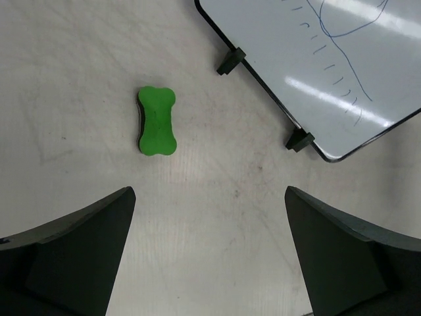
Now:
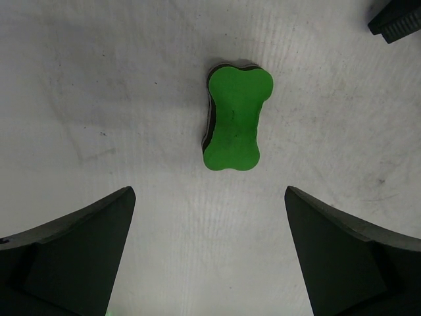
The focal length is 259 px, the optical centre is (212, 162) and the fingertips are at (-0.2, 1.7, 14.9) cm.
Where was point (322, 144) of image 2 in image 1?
[215, 141]
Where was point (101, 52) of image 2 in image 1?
[68, 82]
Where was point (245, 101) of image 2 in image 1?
[160, 105]
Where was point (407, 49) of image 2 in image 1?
[240, 85]
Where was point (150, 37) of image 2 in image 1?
[100, 74]
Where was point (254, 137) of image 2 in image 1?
[170, 129]
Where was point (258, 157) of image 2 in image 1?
[175, 144]
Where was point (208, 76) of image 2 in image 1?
[137, 94]
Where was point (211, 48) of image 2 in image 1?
[137, 81]
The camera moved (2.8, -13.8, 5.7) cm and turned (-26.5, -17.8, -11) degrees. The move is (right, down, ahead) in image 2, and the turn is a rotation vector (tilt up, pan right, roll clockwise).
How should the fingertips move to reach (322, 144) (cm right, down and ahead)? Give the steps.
Match in image 1: (215, 141)
Lens distortion: small
Without the rotation = (215, 141) rotated by (26.5, 17.8, 11) degrees = (326, 10)
Disparity in y = 10 - 144 = -134 px
Pixels from centre = 10 - 162 = -152 px
Depth = (focal length * move down - pixels from centre * move ahead) / disparity = (259 * (-13.8) - (-152) * 5.7) / (-134) = (-3574.2 - (-866.4)) / (-134) = -2707.8 / (-134) = 20.2 cm
Right of the camera = (x - centre x) * depth / focal length = (322 - 212) * 20.2 / 259 = 8.6 cm
Down from the camera = (y - centre y) * depth / focal length = (144 - 162) * 20.2 / 259 = -1.4 cm
From the fingertips = (right, down, depth) - fingertips = (8.6, -1.4, 20.2) - (-0.2, 1.7, 14.9) = (8.8, -3.1, 5.3) cm
Between the fingers? no
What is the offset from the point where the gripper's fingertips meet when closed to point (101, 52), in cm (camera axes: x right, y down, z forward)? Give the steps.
Match in image 1: (68, 82)
Lens distortion: small
Without the rotation = (68, 82) rotated by (26.5, 17.8, 11) degrees = (166, -89)
Disparity in y = -89 - 52 = -141 px
Pixels from centre = -89 - 162 = -251 px
Depth = (focal length * move down - pixels from centre * move ahead) / disparity = (259 * (-13.8) - (-251) * 5.7) / (-141) = (-3574.2 - (-1430.7)) / (-141) = -2143.5 / (-141) = 15.2 cm
Right of the camera = (x - centre x) * depth / focal length = (101 - 212) * 15.2 / 259 = -6.5 cm
Down from the camera = (y - centre y) * depth / focal length = (52 - 162) * 15.2 / 259 = -6.5 cm
From the fingertips = (right, down, depth) - fingertips = (-6.5, -6.5, 15.2) - (-0.2, 1.7, 14.9) = (-6.3, -8.2, 0.3) cm
Between the fingers? no
